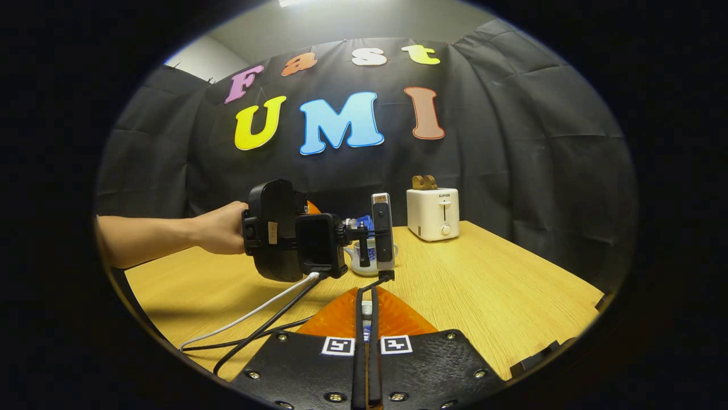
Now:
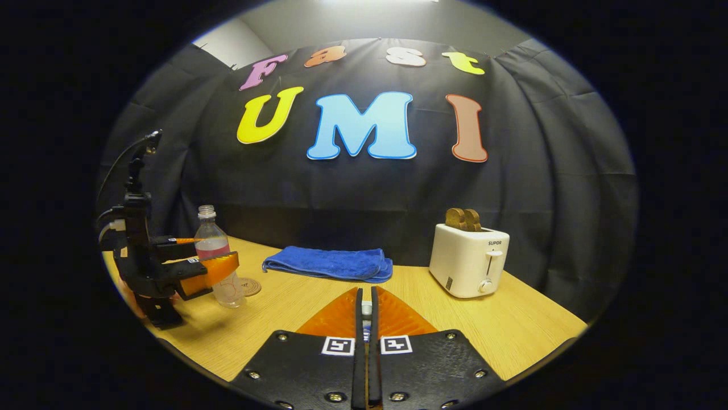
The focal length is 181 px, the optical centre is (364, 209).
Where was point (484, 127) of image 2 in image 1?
[440, 110]
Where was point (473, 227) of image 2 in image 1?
[431, 187]
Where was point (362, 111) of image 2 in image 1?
[337, 112]
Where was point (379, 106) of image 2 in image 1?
[351, 105]
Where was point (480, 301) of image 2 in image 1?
[446, 243]
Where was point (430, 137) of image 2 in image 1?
[395, 125]
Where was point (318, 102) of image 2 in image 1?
[301, 108]
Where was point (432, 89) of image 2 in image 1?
[393, 84]
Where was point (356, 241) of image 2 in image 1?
[349, 212]
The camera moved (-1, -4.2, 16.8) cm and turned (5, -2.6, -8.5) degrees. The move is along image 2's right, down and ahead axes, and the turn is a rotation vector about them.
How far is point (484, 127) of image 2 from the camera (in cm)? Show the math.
Same point in image 1: (440, 110)
Lens distortion: too large to triangulate
Depth by eye ≈ 48.2 cm
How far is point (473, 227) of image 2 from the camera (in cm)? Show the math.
Same point in image 1: (431, 187)
Lens distortion: too large to triangulate
Depth by eye ≈ 35.4 cm
